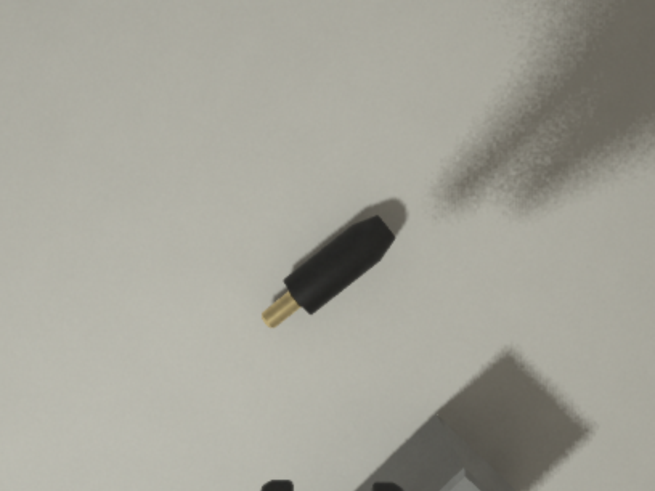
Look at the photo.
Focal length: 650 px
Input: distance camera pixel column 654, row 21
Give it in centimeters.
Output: 18
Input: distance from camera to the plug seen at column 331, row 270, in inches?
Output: 7
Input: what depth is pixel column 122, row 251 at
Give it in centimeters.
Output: 18
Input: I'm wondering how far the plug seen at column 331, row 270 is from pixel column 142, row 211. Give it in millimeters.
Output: 55
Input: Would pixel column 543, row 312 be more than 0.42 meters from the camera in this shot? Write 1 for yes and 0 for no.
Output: 0
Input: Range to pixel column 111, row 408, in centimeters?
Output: 18
